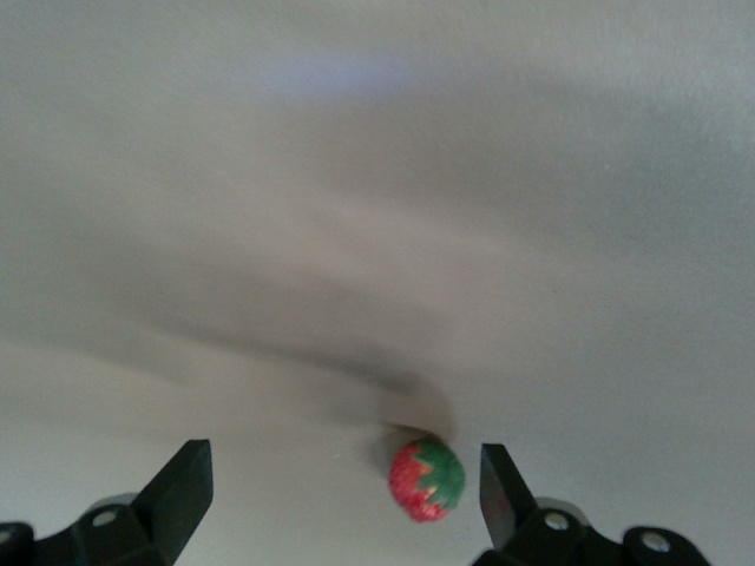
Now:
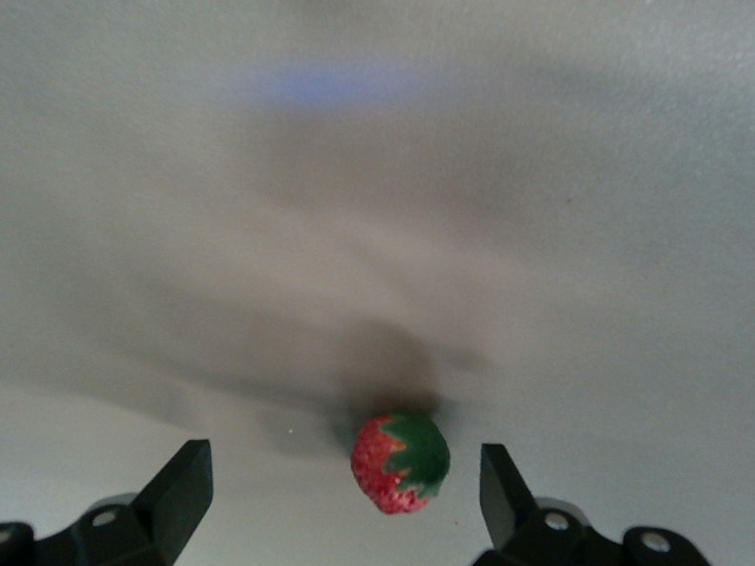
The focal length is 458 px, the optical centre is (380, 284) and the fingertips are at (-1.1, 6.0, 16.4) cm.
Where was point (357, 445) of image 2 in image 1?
[394, 469]
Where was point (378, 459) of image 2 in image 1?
[411, 480]
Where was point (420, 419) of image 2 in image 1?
[441, 446]
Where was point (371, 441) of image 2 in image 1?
[405, 466]
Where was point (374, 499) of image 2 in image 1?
[408, 511]
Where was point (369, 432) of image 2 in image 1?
[403, 458]
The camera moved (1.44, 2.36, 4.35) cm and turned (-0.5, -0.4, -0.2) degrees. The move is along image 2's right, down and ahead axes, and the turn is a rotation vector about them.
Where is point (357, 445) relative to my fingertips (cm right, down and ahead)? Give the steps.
Same point in image 1: (394, 469)
Lens distortion: small
Corrected for the turn = (394, 469) rotated by (0.5, 0.4, 0.2) degrees = (397, 464)
Parallax in x = 397 − 357 = 40 px
Pixels from centre = 397 − 380 = 17 px
Depth = (focal length × move right − pixels from centre × move ahead) / parallax = (458 × 1.44 − 17 × 4.35) / 40 = (659.52 − 73.95) / 40 = 585.57 / 40 = 14.6 cm
Right of the camera = (x − centre x) × depth / focal length = (357 − 380) × 14.6 / 458 = -0.7 cm
Down from the camera = (y − centre y) × depth / focal length = (445 − 284) × 14.6 / 458 = 5.1 cm
From the fingertips = (right, down, depth) − fingertips = (-0.7, 5.1, 14.6) − (-1.1, 6.0, 16.4) = (0.4, -0.9, -1.8) cm
Would the fingertips close on that exact spot? yes
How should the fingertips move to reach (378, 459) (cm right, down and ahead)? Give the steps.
Same point in image 1: (411, 480)
Lens distortion: small
Corrected for the turn = (411, 480) rotated by (0.5, 0.4, 0.2) degrees = (413, 475)
Parallax in x = 413 − 378 = 35 px
Pixels from centre = 413 − 380 = 33 px
Depth = (focal length × move right − pixels from centre × move ahead) / parallax = (458 × 1.44 − 33 × 4.35) / 35 = (659.52 − 143.55) / 35 = 515.97 / 35 = 14.7 cm
Right of the camera = (x − centre x) × depth / focal length = (378 − 380) × 14.7 / 458 = -0.1 cm
Down from the camera = (y − centre y) × depth / focal length = (459 − 284) × 14.7 / 458 = 5.6 cm
From the fingertips = (right, down, depth) − fingertips = (-0.1, 5.6, 14.7) − (-1.1, 6.0, 16.4) = (1.0, -0.4, -1.7) cm
Would the fingertips close on that exact spot? yes
